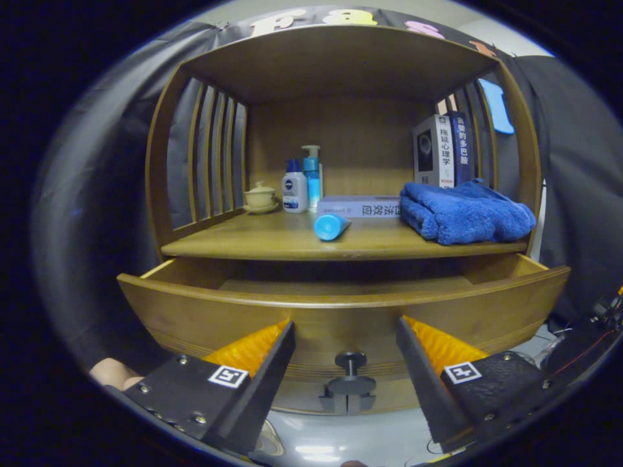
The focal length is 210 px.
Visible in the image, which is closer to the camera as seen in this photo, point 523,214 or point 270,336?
point 270,336

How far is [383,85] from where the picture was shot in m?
0.37

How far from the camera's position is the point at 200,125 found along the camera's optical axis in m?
0.34

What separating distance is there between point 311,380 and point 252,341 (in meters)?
0.08

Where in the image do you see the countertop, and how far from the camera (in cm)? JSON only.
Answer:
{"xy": [290, 243], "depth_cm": 25.7}

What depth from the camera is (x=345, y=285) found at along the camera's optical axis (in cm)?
34.4

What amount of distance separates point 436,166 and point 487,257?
0.735ft

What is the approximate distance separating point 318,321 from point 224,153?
47.2 cm

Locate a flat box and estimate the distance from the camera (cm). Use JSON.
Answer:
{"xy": [360, 207], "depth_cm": 38.3}

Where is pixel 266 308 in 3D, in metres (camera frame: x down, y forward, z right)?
(0.060, 0.140, -0.034)

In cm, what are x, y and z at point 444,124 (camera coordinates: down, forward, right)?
(-25.6, 30.4, 24.7)

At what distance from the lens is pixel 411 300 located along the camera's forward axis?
0.416 ft

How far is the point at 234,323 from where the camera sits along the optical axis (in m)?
0.15

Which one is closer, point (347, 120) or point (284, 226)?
point (284, 226)

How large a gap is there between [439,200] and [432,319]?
0.531 ft

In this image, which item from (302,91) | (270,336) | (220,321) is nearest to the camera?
(270,336)

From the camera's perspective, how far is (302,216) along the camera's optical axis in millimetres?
434

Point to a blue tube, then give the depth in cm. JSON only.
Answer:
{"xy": [330, 227], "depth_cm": 24.4}

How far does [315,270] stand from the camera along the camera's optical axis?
408 mm

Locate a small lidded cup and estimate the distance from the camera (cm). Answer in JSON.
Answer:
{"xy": [260, 195], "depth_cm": 47.1}

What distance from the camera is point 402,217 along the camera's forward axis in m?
0.37

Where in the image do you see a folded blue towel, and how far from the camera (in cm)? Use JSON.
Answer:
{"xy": [466, 214], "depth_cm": 18.8}
